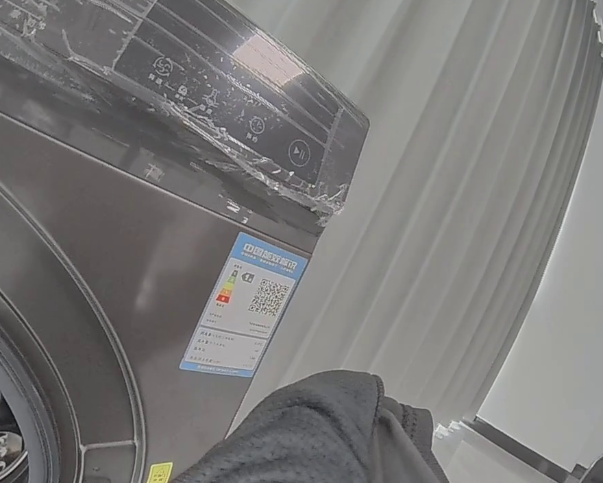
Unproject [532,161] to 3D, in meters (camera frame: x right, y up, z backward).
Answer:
(1.112, 0.383, -1.479)

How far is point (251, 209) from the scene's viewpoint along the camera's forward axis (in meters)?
0.24

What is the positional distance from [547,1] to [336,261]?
1.60 meters

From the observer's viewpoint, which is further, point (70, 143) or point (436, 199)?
point (436, 199)

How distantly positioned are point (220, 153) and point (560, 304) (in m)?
2.47

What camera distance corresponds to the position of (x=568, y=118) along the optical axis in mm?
1649

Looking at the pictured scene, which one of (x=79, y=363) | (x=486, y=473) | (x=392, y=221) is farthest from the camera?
(x=486, y=473)

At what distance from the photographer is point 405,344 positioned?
48.24 inches

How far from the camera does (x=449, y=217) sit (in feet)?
3.73

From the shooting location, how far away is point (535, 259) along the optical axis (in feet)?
6.13

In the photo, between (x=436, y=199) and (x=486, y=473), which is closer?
(x=436, y=199)

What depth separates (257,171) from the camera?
0.23 m

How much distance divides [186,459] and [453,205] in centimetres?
109.1

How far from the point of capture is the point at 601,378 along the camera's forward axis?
5.347ft

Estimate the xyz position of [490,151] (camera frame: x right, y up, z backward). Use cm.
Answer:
(70.6, 33.4, -119.0)

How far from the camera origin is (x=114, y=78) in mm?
166

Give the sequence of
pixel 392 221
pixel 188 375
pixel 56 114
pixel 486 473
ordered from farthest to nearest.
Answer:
pixel 486 473, pixel 392 221, pixel 188 375, pixel 56 114

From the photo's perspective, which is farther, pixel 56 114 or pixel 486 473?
pixel 486 473

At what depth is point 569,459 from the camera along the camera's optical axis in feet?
5.27

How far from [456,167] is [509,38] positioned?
22.55 inches

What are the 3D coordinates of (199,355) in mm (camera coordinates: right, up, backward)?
(-76, -83, -254)

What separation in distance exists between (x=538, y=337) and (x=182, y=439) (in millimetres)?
2396

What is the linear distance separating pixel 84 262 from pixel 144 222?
0.04 m
